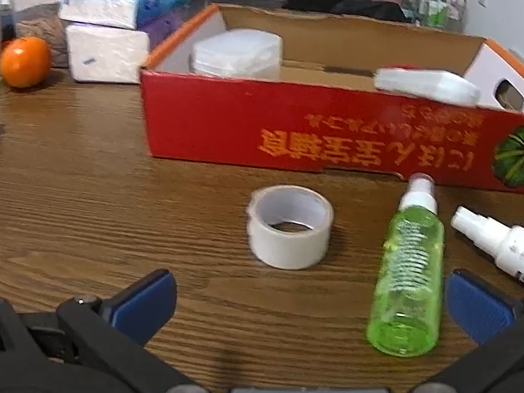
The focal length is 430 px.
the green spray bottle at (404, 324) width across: 3.0 centimetres
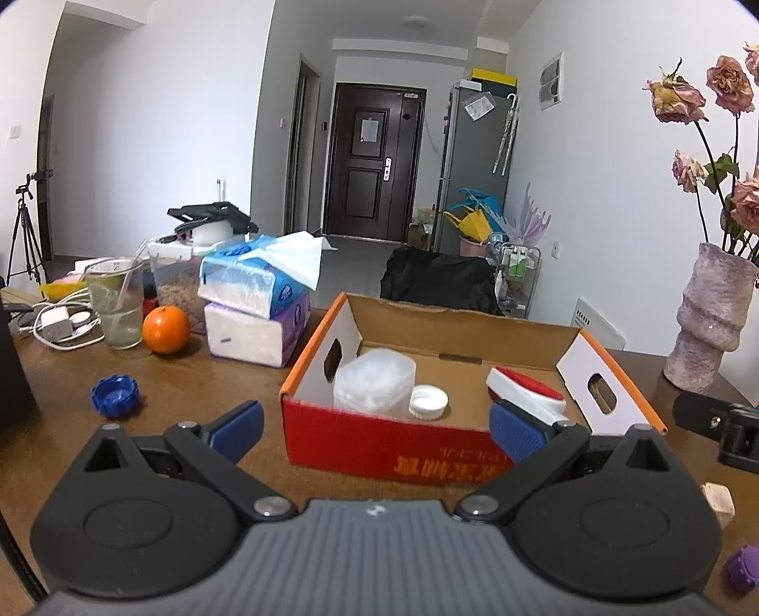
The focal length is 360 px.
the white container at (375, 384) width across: 6.1 centimetres
